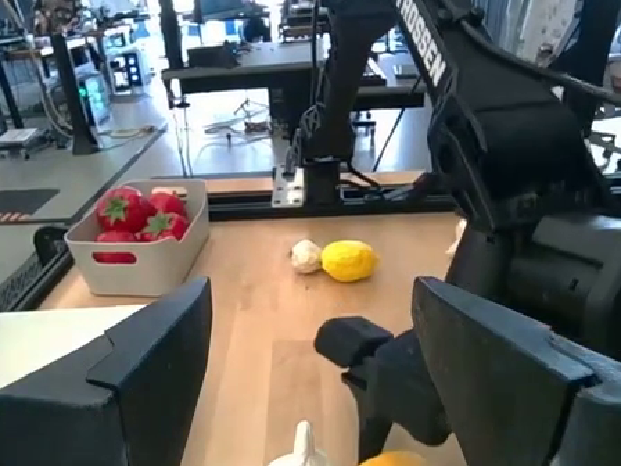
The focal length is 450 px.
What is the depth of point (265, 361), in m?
0.45
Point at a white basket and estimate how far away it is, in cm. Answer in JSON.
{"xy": [150, 278], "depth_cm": 53.8}
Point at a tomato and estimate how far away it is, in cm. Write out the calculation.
Pixel: (125, 210)
Edges: (97, 210), (155, 210)
Span in pixels = 155 - 97 = 58 px
Physical span ≈ 7.4 cm
Distance = focal length · physical span / span in pixels = 450 · 7.4 / 58 = 57.4 cm
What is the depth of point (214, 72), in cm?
122.5
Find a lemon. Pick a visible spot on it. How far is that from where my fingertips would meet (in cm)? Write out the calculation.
Where the fingertips would meet: at (316, 305), depth ≈ 11.0 cm
Lemon: at (347, 255), depth ≈ 53.4 cm
Ahead = object depth - fingertip depth = 53.4 - 11.0 = 42.4 cm
Right of the fingertips ≈ 7.5 cm
Down from the fingertips ≈ 1.6 cm
Distance = √(ahead² + right² + down²) = √(42.4² + 7.5² + 1.6²) = 43.1 cm
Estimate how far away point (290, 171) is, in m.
0.80
